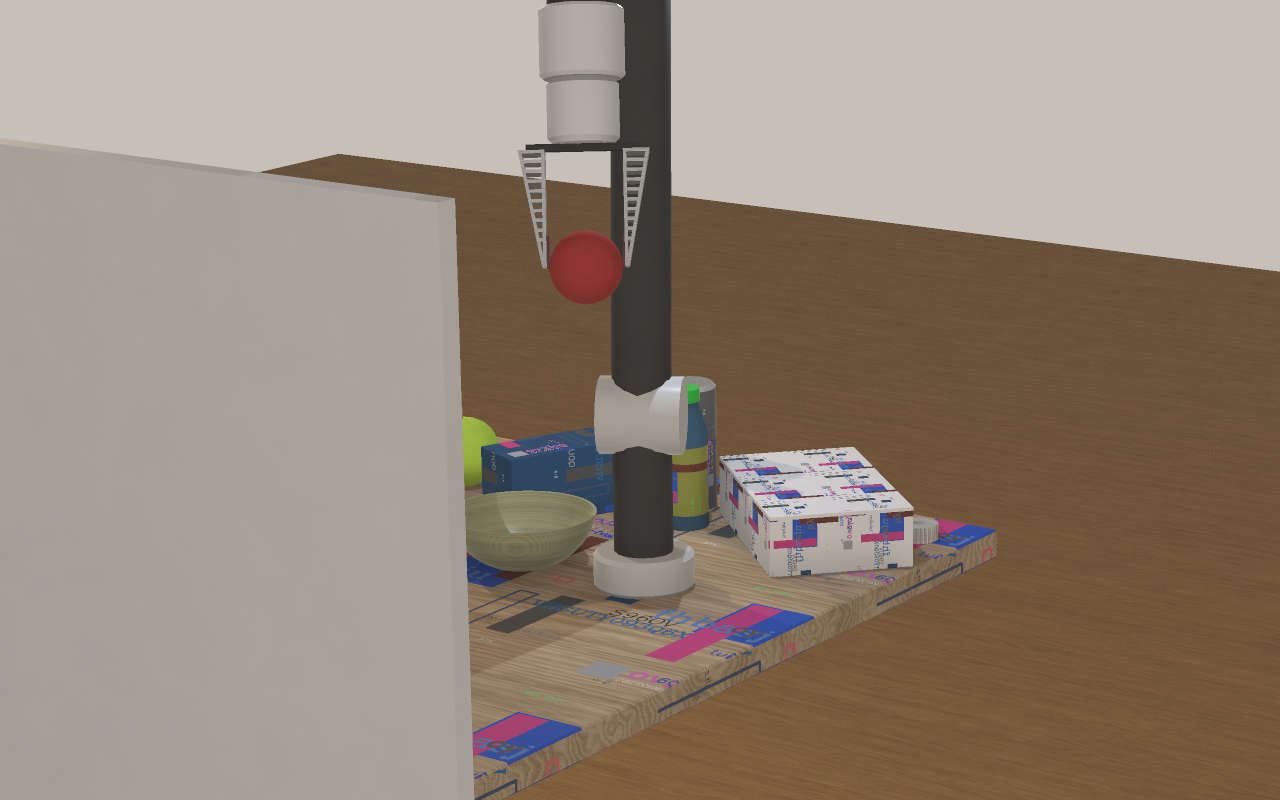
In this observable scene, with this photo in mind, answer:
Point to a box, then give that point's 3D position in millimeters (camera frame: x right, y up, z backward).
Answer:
(815, 512), at (166, -107, -3082)

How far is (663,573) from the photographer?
3022 mm

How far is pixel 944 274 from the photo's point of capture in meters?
7.83

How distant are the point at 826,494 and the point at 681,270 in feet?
15.76

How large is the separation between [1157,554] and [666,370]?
2792 millimetres

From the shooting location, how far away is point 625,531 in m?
3.04

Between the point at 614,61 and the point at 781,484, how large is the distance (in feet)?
2.16

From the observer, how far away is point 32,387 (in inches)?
108.65

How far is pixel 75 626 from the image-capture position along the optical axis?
279.3 cm

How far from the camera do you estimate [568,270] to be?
2.63m

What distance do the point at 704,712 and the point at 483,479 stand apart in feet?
5.57

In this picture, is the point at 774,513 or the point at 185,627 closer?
the point at 185,627

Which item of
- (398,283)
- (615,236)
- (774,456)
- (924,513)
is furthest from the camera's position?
(924,513)

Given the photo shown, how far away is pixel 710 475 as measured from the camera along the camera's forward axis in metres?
3.28

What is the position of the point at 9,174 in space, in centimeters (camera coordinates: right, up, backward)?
(-52.8, 18.9, -272.0)

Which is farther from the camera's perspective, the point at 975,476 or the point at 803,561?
the point at 975,476

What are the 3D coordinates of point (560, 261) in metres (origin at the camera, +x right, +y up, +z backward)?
(-0.065, 0.112, -2.638)

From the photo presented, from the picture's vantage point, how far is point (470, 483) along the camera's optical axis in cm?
338.5
